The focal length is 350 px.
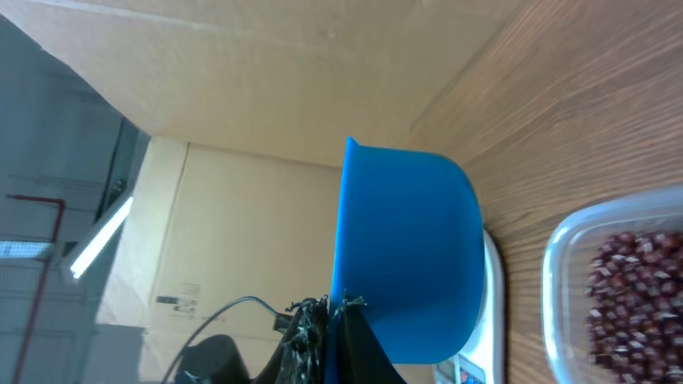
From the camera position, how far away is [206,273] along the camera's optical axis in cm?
117.2

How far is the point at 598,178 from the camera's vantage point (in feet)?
0.912

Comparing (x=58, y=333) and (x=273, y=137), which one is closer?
(x=273, y=137)

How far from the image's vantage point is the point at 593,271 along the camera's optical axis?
0.215 meters

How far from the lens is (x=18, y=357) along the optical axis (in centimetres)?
230.2

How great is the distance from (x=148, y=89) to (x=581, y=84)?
2.730 ft

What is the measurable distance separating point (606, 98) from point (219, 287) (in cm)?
116.4

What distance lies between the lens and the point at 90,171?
8.145ft

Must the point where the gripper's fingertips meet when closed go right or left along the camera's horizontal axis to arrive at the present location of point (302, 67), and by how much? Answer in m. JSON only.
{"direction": "left", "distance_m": 0.065}

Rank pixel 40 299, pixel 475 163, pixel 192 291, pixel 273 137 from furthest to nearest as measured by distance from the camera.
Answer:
pixel 40 299, pixel 192 291, pixel 273 137, pixel 475 163

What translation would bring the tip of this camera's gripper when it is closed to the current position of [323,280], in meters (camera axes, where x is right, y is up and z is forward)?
(-0.051, -0.279, 1.118)

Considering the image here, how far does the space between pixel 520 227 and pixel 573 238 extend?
0.543 feet

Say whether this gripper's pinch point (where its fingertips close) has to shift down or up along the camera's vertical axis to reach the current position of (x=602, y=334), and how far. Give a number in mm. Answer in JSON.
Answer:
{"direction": "down", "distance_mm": 49}

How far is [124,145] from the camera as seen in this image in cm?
252.2

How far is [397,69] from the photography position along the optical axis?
593 mm

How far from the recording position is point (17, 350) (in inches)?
90.65

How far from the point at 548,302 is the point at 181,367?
36.9cm

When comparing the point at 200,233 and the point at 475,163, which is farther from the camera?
the point at 200,233

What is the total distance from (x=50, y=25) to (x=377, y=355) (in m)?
0.790

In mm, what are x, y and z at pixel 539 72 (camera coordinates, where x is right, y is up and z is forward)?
(216, 127, 370)

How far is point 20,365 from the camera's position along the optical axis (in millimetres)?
2301

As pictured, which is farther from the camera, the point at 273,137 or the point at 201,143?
the point at 201,143

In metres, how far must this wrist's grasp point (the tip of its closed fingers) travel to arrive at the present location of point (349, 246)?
0.020

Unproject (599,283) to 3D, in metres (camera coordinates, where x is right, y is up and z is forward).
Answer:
(0.160, -0.057, 0.210)

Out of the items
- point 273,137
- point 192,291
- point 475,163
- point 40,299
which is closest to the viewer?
point 475,163

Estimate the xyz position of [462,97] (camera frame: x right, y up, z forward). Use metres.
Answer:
(0.197, 0.148, 0.550)

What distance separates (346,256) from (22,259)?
3.149 m
